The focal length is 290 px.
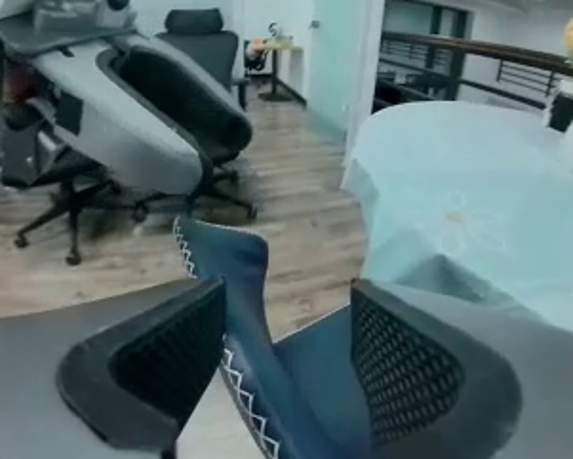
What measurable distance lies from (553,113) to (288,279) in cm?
115.7

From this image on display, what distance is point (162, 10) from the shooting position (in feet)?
4.225

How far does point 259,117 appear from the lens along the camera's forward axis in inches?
112.81

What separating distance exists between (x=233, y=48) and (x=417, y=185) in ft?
4.807

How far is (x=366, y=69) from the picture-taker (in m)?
1.877

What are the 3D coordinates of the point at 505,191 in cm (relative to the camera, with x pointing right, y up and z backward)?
(35.3, 4.1, -40.0)

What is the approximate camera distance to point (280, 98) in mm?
3469

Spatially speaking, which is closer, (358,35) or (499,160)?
(499,160)

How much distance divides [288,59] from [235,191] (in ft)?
9.151

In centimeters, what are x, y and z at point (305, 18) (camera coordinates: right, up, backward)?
(20.8, 224.0, -251.4)

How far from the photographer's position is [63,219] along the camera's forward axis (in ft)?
4.713

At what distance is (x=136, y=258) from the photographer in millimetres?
1327

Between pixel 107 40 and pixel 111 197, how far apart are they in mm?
1656

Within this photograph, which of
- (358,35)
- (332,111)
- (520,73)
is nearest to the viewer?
(358,35)

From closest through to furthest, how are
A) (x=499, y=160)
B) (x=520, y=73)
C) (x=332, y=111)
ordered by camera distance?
(x=499, y=160) < (x=332, y=111) < (x=520, y=73)

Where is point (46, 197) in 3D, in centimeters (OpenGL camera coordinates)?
(-155.2, 10.9, -157.1)

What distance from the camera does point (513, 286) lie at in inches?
10.46

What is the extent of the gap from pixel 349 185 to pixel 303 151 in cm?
179.1

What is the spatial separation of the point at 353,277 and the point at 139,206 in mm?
1160

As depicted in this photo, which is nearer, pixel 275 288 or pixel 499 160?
pixel 499 160

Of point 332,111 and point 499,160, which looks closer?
point 499,160

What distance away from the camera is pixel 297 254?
138.6 centimetres

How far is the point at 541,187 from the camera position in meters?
0.407
